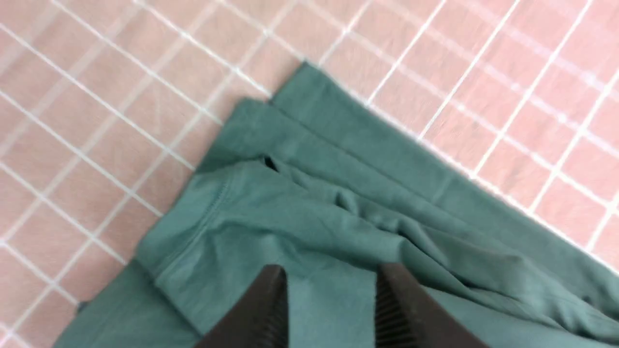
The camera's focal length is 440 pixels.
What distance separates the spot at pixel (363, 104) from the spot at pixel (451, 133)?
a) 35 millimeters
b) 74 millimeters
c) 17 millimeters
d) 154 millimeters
b
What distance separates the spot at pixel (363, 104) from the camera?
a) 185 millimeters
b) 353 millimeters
b
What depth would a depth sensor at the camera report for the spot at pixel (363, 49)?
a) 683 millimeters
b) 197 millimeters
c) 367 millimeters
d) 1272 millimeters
c
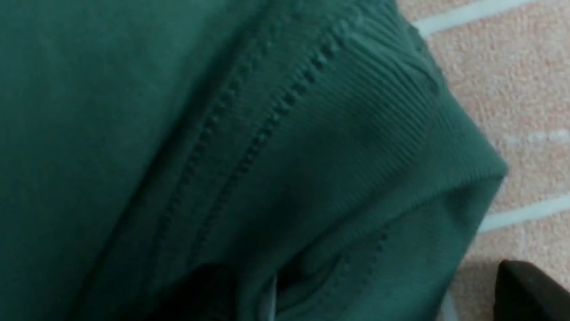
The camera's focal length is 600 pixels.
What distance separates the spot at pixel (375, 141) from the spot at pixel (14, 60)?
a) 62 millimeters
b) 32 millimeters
a
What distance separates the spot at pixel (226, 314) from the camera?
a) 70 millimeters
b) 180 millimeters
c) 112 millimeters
c
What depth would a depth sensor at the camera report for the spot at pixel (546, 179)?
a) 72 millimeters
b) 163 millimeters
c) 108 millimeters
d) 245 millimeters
c
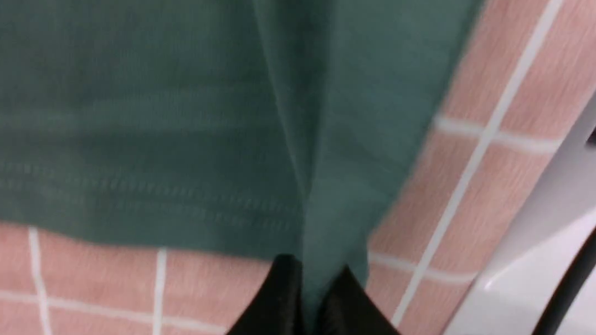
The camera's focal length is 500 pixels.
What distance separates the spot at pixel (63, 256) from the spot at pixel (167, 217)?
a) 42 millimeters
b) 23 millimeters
a
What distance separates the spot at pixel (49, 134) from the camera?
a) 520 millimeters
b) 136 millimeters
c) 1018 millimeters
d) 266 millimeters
b
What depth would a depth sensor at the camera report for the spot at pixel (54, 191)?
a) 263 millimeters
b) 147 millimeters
b
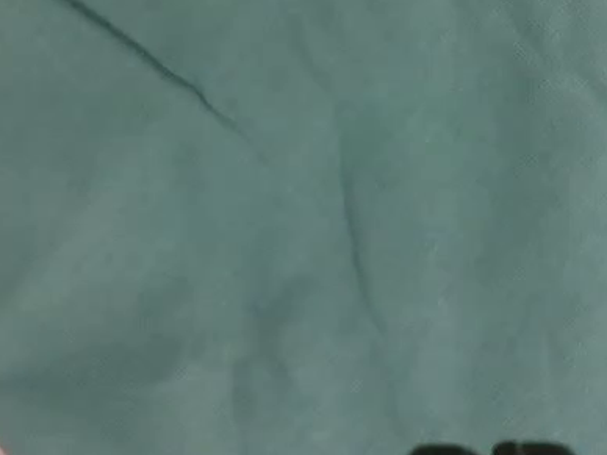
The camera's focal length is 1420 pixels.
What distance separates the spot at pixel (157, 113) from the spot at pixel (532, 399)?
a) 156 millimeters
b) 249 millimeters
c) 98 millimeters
c
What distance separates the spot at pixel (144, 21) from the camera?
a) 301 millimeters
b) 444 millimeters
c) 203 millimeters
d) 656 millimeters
a
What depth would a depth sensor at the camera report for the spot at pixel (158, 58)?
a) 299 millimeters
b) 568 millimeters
a
